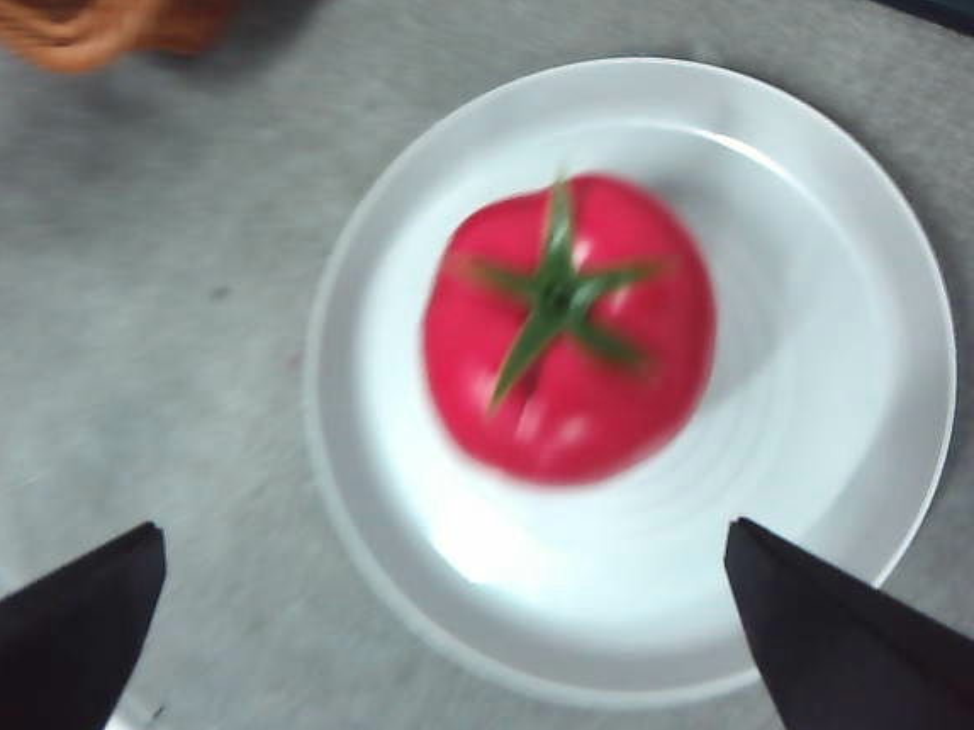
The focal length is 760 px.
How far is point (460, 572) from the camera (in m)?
0.24
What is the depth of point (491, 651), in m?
0.23
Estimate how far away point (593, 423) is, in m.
0.18
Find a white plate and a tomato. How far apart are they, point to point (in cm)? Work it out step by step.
White plate: at (587, 596), depth ≈ 23.1 cm
Tomato: at (569, 320), depth ≈ 17.5 cm
Gap in the image plane ≈ 8.2 cm
Depth gap = 23.1 - 17.5 = 5.6 cm
Distance = sqrt(gap in the image plane^2 + depth gap^2) = sqrt(8.2^2 + 5.6^2) = 9.9 cm
